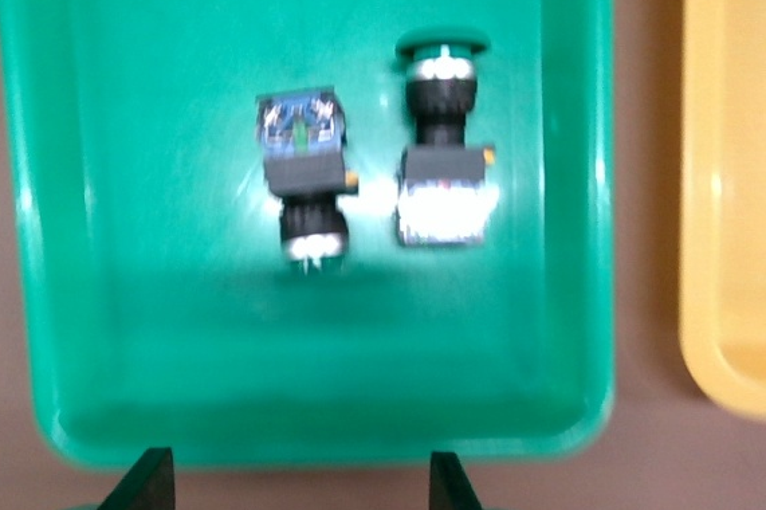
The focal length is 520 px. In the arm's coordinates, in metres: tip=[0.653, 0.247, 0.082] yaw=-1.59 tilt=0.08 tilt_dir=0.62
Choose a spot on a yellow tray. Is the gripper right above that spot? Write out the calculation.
Yellow tray: pixel (734, 152)
Where the gripper would land: (324, 400)
Gap right in the picture ≈ 0.185 m
Gap up in the picture ≈ 0.112 m
Picture right, in the arm's axes = (cos(yaw), sin(yaw)) = (cos(-1.59), sin(-1.59)) = (-0.019, -1.000)
Picture up, in the arm's axes = (-sin(yaw), cos(yaw)) = (1.000, -0.019)
Move = gap right × picture right + gap up × picture up = 0.185 × (-0.019, -1.000) + 0.112 × (1.000, -0.019) = (0.108, -0.187) m
New position = tip + move = (0.653, 0.247) + (0.108, -0.187) = (0.761, 0.060) m
Length of the move = √(0.108² + (-0.187)²) = 0.216 m
Lined up (within 0.02 m)? 0.216 ≥ 0.02, so no
